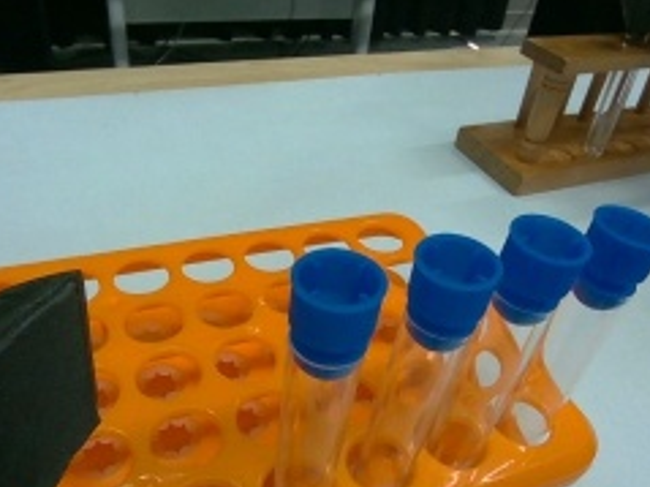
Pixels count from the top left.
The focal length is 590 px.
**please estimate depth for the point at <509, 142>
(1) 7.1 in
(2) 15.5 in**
(2) 15.5 in

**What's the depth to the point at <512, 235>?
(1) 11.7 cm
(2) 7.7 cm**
(1) 11.7 cm

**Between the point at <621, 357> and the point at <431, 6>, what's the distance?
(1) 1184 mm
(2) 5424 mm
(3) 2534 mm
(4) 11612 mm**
(3) 2534 mm

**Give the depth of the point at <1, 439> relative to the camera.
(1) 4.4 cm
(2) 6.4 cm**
(2) 6.4 cm

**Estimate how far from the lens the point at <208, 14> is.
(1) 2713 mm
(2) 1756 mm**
(2) 1756 mm

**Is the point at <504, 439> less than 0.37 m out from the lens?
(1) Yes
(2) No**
(1) Yes

